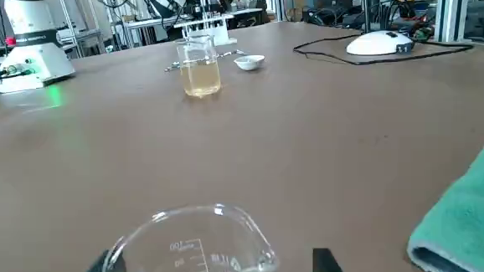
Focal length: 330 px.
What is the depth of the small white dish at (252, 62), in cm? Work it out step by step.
Actual size: about 5.9 cm
Edges: (235, 63), (262, 63)
Apparent size = 262 - 235 = 27 px
Depth = focal length * actual size / apparent size = 330 * 5.9 / 27 = 72.1 cm
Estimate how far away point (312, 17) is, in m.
1.425
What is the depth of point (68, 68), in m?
1.031
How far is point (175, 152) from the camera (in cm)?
38.3
